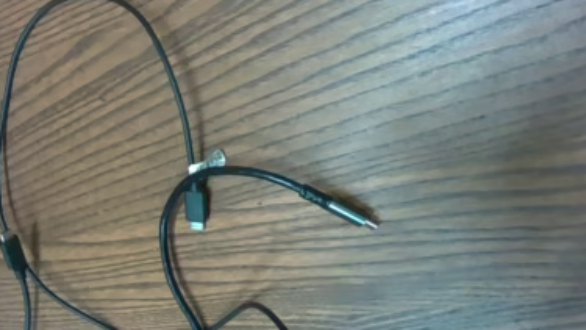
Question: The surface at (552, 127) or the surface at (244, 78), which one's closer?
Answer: the surface at (552, 127)

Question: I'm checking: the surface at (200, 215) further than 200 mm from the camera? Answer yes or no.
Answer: yes

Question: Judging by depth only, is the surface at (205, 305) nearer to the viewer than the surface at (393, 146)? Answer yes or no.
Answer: no

